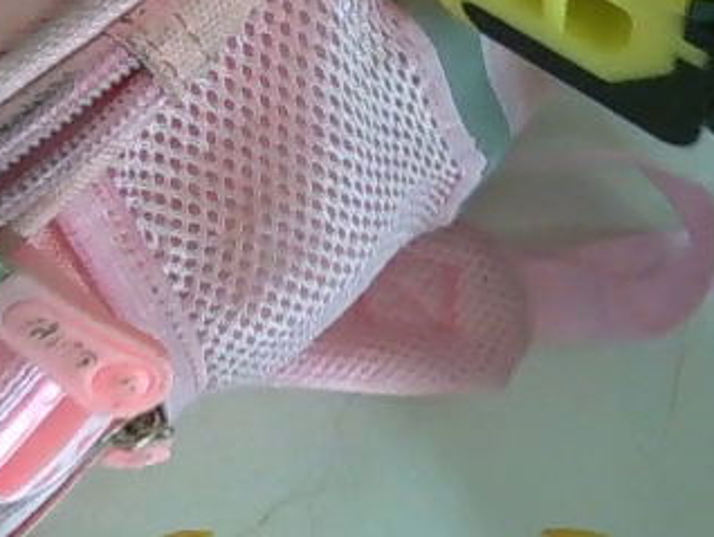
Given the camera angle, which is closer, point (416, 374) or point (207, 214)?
point (207, 214)

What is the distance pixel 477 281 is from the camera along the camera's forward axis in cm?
25.9

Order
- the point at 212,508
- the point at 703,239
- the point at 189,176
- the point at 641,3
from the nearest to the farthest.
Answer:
1. the point at 641,3
2. the point at 189,176
3. the point at 212,508
4. the point at 703,239

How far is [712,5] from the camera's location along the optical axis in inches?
3.72

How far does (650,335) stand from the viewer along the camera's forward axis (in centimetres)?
29.5

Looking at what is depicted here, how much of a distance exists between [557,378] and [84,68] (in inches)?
8.00

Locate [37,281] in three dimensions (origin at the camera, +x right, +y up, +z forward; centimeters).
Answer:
(-4.1, -0.2, 11.4)

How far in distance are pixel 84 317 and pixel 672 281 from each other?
0.234 m

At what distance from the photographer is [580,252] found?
288 millimetres

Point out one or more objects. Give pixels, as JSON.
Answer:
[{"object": "mesh side pocket", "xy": [284, 216]}]

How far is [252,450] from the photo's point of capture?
240mm

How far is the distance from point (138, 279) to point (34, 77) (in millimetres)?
40

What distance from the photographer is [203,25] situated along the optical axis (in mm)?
116

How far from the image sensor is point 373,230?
16.2 centimetres

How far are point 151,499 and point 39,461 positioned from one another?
0.320 ft

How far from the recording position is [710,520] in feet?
0.966

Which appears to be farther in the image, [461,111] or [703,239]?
[703,239]

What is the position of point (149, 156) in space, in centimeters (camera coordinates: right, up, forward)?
(-3.1, 1.7, 13.3)
